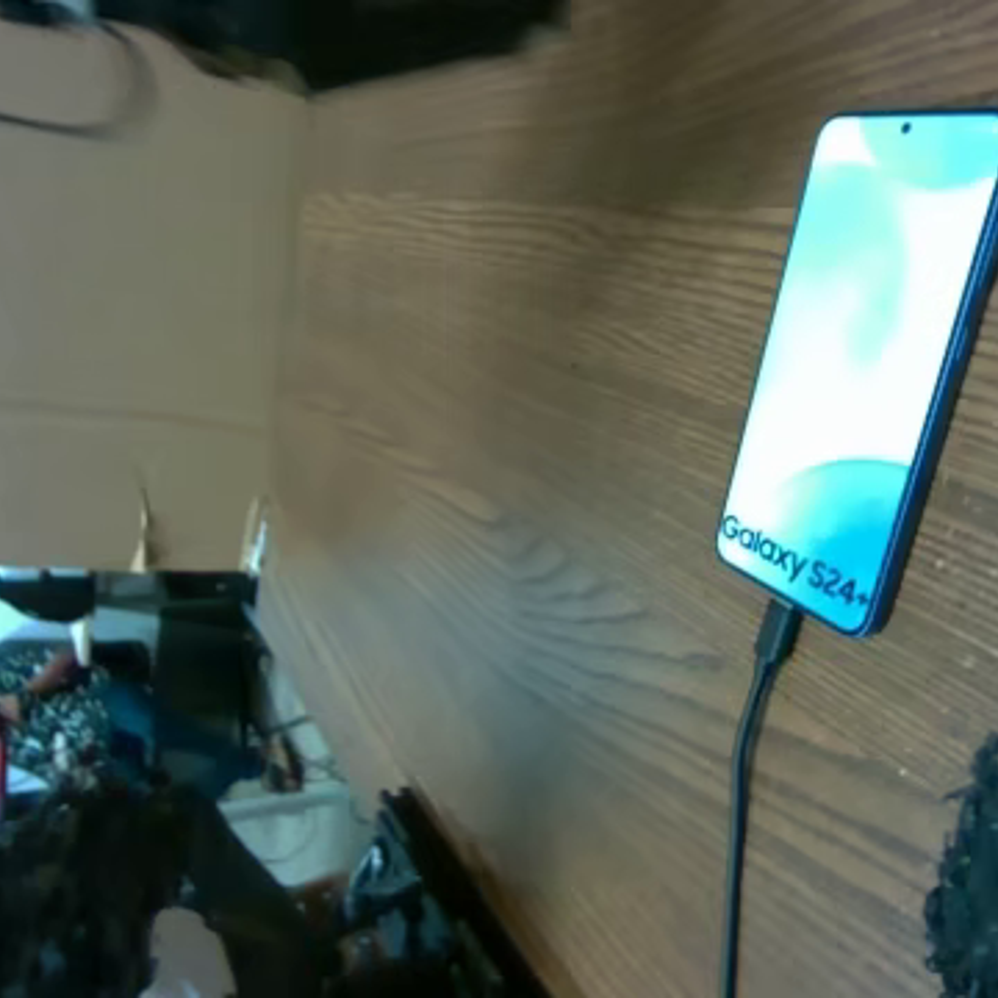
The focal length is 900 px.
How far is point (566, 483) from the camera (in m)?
0.433
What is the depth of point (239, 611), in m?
3.331
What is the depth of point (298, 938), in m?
0.412
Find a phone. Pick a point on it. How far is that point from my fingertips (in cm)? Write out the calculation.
Where the fingertips would meet: at (562, 825), depth ≈ 9.5 cm
Phone: at (913, 181), depth ≈ 26.5 cm
Ahead = object depth - fingertip depth = 26.5 - 9.5 = 17.0 cm
Right of the fingertips ≈ 10.4 cm
Down from the fingertips ≈ -12.8 cm
Distance = √(ahead² + right² + down²) = √(17.0² + 10.4² + (-12.8)²) = 23.7 cm
